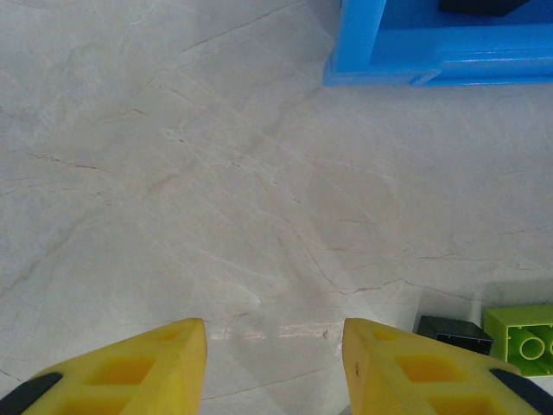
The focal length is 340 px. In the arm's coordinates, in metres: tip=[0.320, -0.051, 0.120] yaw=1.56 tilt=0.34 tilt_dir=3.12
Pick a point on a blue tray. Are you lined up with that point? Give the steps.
Blue tray: pixel (392, 41)
Going straight down, the gripper lands at: (272, 250)
Error right in the picture ≈ 0.045 m
Error up in the picture ≈ 0.093 m
Picture right, in the arm's axes = (cos(yaw), sin(yaw)) = (cos(1.56), sin(1.56)) = (0.011, 1.000)
Picture up, in the arm's axes = (-sin(yaw), cos(yaw)) = (-1.000, 0.011)
Move = error right · picture right + error up · picture up = 0.045 · (0.011, 1.000) + 0.093 · (-1.000, 0.011) = (-0.093, 0.046) m
Target = tip + move = (0.320, -0.051) + (-0.093, 0.046) = (0.227, -0.005) m
Distance to move = √((-0.093)² + 0.046²) = 0.104 m
Lined up (within 0.02 m)? 0.104 ≥ 0.02, so no
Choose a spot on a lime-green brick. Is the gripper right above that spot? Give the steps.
Lime-green brick: pixel (521, 330)
Going straight down, the gripper lands at: (272, 250)
Error right in the picture ≈ 0.135 m
Error up in the picture ≈ -0.043 m
Picture right, in the arm's axes = (cos(yaw), sin(yaw)) = (cos(1.56), sin(1.56)) = (0.011, 1.000)
Picture up, in the arm's axes = (-sin(yaw), cos(yaw)) = (-1.000, 0.011)
Move = error right · picture right + error up · picture up = 0.135 · (0.011, 1.000) + (-0.043) · (-1.000, 0.011) = (0.044, 0.135) m
Target = tip + move = (0.320, -0.051) + (0.044, 0.135) = (0.364, 0.084) m
Distance to move = √(0.044² + 0.135²) = 0.142 m
Lined up (within 0.02 m)? 0.142 ≥ 0.02, so no
